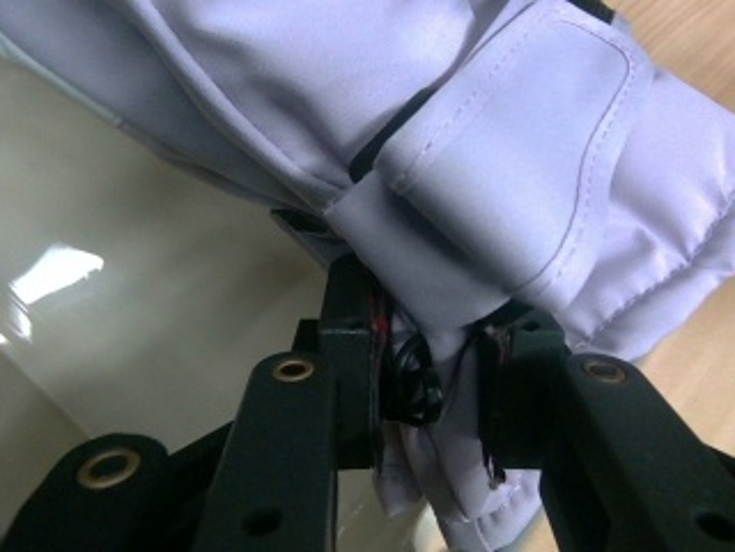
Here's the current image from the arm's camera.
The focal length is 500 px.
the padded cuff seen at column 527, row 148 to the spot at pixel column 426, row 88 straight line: 1.2 inches.
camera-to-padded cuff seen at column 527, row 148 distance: 3.0 inches.
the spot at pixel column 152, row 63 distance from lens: 3.2 inches.
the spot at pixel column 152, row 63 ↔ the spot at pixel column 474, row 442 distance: 3.3 inches.
